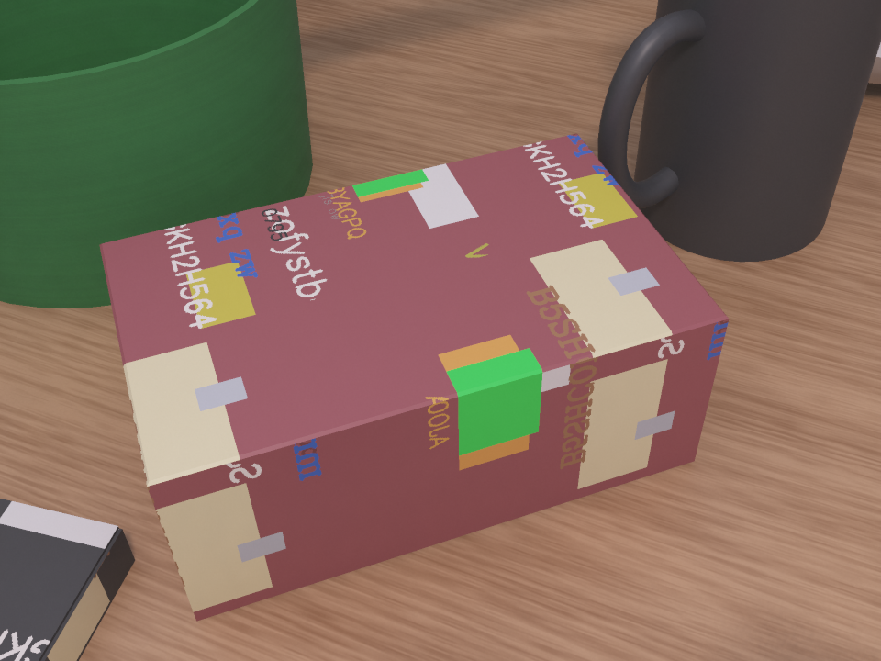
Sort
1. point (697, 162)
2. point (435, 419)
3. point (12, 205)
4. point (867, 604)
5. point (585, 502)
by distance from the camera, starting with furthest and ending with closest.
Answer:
point (697, 162)
point (12, 205)
point (585, 502)
point (867, 604)
point (435, 419)

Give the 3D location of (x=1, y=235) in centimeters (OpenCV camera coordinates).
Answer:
(-15.2, -3.3, 35.5)

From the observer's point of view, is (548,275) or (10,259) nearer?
(548,275)

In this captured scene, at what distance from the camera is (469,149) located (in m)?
0.446

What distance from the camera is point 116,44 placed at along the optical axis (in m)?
0.480

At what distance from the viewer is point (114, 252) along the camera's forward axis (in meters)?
0.302

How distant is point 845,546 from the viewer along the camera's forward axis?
0.299m

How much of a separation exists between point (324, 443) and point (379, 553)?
0.055 metres

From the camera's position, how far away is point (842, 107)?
349mm

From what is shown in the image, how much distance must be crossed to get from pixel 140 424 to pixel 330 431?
0.047 meters

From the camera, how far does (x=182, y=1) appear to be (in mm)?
464

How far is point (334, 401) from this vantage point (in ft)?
0.848

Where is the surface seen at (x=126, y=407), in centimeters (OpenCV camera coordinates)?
(-10.5, 2.6, 34.4)

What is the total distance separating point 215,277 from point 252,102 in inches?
3.76

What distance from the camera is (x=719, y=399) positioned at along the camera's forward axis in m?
0.340

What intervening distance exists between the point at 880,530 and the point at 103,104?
27.0 centimetres

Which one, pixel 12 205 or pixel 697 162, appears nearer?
pixel 12 205
